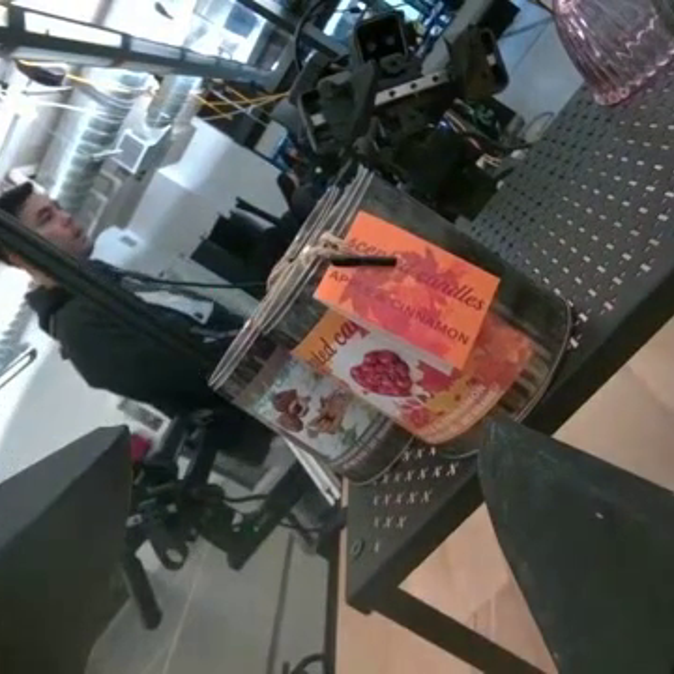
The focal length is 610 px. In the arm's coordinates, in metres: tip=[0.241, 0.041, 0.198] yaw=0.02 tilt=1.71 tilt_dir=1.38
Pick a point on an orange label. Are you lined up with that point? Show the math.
Orange label: at (409, 337)
Spot straight below the gripper: right of the picture
Gap right in the picture ≈ 0.031 m (measured parallel to the ground, though from here the point appears left of the landing spot)
Gap up in the picture ≈ 0.087 m
Picture right, in the arm's axes = (cos(yaw), sin(yaw)) = (cos(0.02), sin(0.02)) = (1.000, 0.020)
Picture up, in the arm's axes = (-sin(yaw), cos(yaw)) = (-0.020, 1.000)
Move = gap right * picture right + gap up * picture up = 0.031 * (1.000, 0.020) + 0.087 * (-0.020, 1.000) = (0.029, 0.088) m
New position = tip + move = (0.241, 0.041) + (0.029, 0.088) = (0.270, 0.129) m
Distance to move = sqrt(0.029^2 + 0.088^2) = 0.093 m
Lined up (within 0.02 m)? 0.093 >= 0.02, so no
